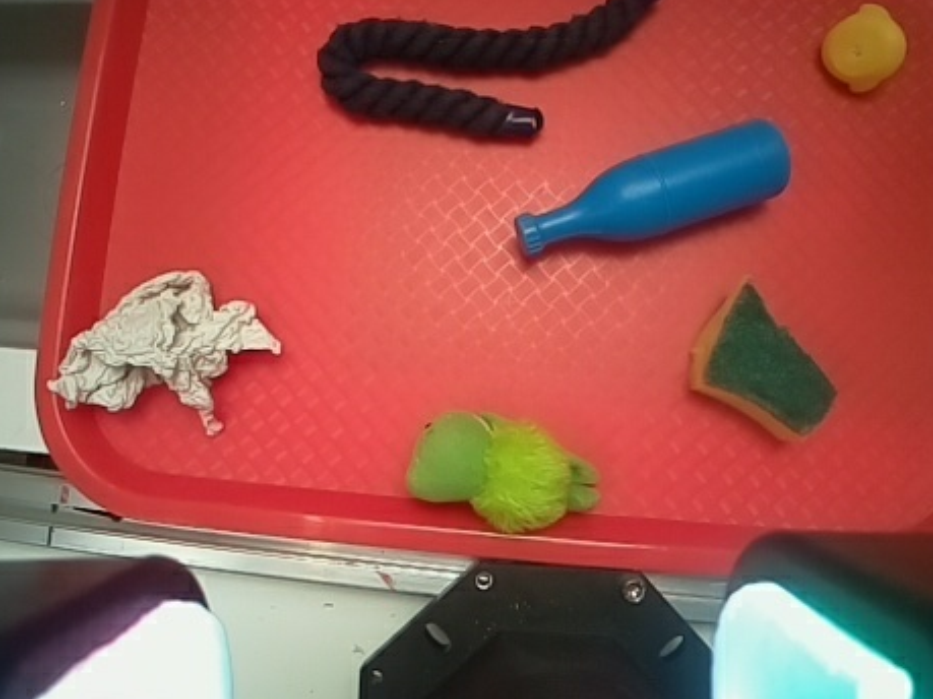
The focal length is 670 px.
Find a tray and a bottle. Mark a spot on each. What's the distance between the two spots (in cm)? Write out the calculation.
Tray: at (366, 234), depth ≈ 30.5 cm
Bottle: at (688, 183), depth ≈ 27.2 cm
Offset in the image plane ≈ 13.6 cm
Depth offset = 30.5 − 27.2 = 3.3 cm
Total distance = √(offset in the image plane² + depth offset²) = √(13.6² + 3.3²) = 14.0 cm
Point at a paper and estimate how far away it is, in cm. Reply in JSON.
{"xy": [167, 336], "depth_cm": 27.1}
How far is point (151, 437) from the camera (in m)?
0.30
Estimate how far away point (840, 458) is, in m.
0.29
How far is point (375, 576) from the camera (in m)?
0.29
